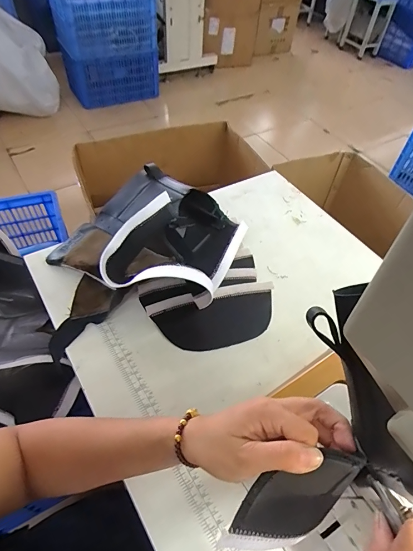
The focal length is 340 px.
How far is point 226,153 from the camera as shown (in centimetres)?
119.2

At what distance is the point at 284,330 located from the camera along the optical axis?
0.495 metres

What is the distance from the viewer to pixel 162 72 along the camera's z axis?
2.519 metres

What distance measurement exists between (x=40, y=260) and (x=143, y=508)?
39.0 cm

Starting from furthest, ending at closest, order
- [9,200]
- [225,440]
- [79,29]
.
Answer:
[79,29] > [9,200] > [225,440]

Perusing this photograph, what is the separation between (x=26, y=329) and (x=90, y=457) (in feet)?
1.323

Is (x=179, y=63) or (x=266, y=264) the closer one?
(x=266, y=264)

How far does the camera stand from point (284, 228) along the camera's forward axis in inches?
25.56

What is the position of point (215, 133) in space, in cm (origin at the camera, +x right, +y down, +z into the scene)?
(3.1, -45.8, 115.1)

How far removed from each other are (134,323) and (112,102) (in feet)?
7.748

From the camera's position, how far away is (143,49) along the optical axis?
2293mm

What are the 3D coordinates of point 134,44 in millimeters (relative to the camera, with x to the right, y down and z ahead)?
(-446, -1436, 2267)

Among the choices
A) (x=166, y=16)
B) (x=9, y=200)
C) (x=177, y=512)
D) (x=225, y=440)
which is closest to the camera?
(x=225, y=440)

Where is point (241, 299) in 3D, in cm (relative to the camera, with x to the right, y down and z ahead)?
(5.4, 3.8, 51.6)

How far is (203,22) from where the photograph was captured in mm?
2463

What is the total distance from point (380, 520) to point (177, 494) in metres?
0.228

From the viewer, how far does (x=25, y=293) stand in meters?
0.711

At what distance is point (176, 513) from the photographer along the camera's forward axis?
1.113 ft

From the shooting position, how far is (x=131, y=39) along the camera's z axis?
2.218 metres

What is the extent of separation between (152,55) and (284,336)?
97.09 inches

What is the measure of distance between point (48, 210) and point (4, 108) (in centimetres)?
130.6

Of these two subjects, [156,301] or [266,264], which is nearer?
[156,301]

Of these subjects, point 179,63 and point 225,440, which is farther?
point 179,63
